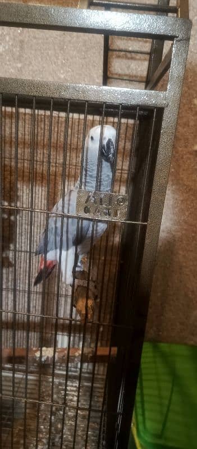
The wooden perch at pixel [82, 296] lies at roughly 713 mm from the camera.
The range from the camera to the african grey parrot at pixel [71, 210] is 784 mm.
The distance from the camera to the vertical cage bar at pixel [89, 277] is 599 mm.
